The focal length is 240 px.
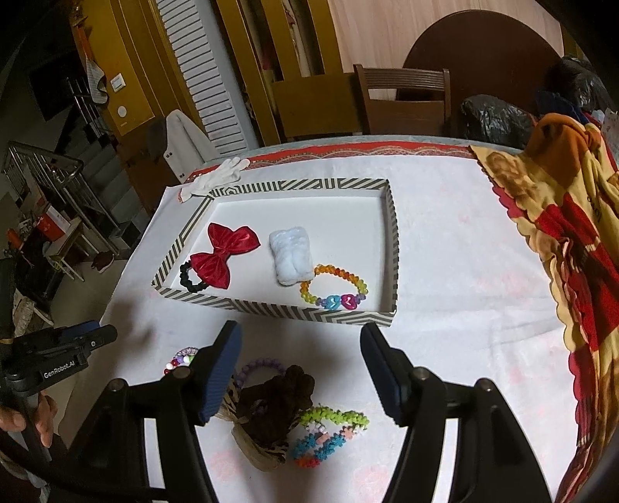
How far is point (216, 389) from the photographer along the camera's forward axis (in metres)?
0.08

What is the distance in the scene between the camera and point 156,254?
41.0 centimetres

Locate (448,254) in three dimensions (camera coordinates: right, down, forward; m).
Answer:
(0.203, -0.013, 0.275)

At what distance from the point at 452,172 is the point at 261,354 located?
47.5cm

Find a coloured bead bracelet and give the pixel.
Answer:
[182,358]

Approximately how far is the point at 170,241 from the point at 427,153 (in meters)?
0.59

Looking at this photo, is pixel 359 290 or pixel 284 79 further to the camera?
pixel 284 79

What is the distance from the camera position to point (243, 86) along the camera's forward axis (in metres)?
0.96

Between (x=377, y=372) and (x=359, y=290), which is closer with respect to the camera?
(x=377, y=372)

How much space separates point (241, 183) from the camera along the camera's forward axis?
493mm

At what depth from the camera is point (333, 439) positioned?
17.6 cm

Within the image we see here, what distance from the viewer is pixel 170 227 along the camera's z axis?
45.6 cm

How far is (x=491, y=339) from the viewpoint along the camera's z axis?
0.19 metres

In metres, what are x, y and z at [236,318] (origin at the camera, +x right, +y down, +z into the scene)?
(-0.078, 0.068, 0.284)

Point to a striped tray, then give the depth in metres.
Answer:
(271,308), 0.251 metres

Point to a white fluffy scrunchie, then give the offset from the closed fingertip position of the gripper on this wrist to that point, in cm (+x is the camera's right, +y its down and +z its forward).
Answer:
(292, 259), offset (-0.8, -4.2, 14.1)

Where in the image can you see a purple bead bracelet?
[259,364]

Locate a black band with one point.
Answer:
(185,280)

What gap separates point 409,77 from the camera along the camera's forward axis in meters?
0.61

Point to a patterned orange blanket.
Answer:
(561, 240)

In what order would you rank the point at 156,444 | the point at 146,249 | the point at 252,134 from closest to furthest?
the point at 156,444, the point at 146,249, the point at 252,134

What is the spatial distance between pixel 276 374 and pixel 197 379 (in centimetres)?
17.6

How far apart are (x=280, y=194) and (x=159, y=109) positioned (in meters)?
0.95
